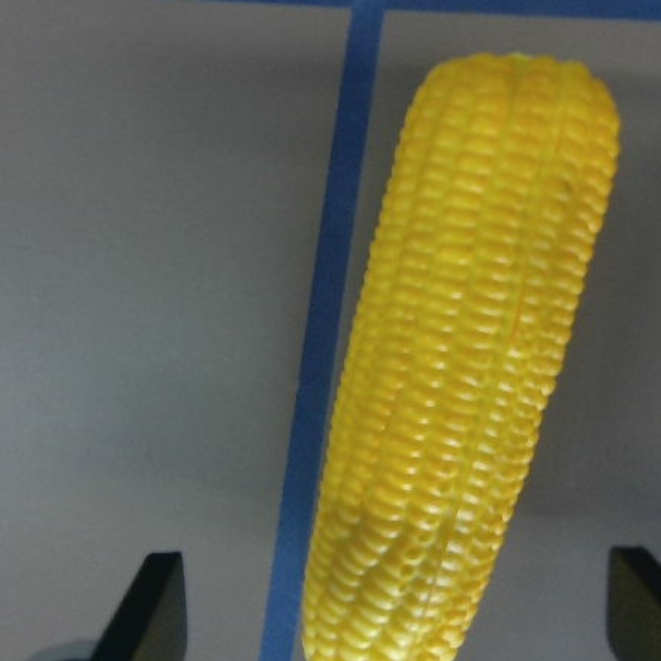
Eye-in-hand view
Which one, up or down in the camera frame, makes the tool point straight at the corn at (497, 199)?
up
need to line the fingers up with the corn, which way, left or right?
right
